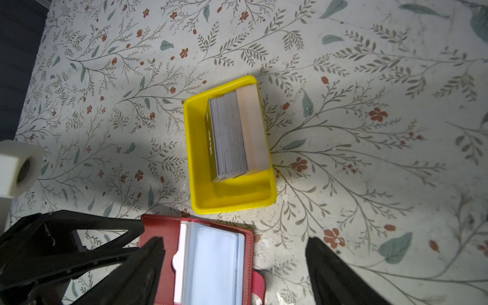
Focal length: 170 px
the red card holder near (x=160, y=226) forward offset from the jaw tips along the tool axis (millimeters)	109
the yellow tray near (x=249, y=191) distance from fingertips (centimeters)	12
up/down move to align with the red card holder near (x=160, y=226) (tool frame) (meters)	down: 0.11
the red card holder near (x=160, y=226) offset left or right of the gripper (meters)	left: 0.10
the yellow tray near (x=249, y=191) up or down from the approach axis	down
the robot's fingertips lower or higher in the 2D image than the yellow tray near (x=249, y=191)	lower
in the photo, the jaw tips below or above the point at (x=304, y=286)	above
